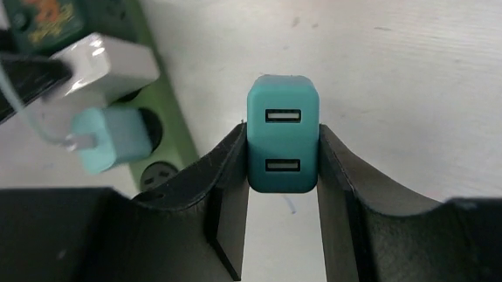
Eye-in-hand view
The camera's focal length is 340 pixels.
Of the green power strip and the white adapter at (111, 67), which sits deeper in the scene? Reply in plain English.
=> Out of the green power strip and the white adapter at (111, 67), the one further from the camera is the green power strip.
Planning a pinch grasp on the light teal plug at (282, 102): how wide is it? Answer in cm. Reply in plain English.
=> The real width of the light teal plug at (282, 102) is roughly 2.5 centimetres.
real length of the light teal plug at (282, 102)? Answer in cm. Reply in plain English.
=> Physically, the light teal plug at (282, 102) is about 4.3 centimetres in length.
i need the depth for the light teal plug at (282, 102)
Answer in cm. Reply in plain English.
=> Measured from the camera, the light teal plug at (282, 102) is 12.3 centimetres away.
